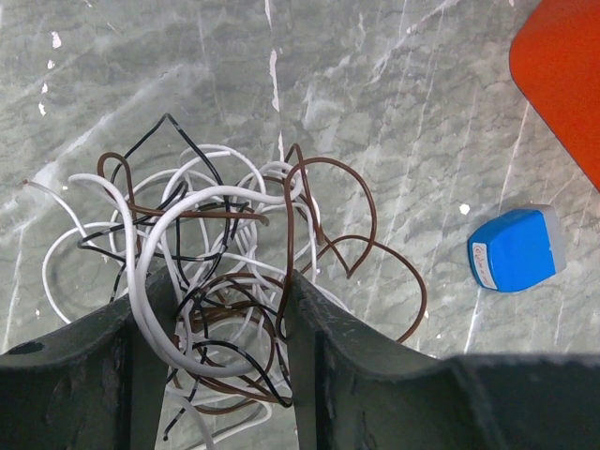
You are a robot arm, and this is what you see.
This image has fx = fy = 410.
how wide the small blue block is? Best guess: 2.3 inches.
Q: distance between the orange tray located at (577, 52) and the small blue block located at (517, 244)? That's roughly 4.2 inches.
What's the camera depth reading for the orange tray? About 8.4 inches.
